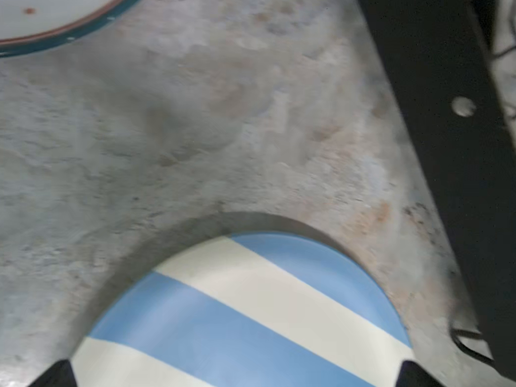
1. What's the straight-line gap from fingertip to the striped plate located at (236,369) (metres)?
0.086 m
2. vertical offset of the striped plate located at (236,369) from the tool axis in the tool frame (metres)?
down 0.069 m
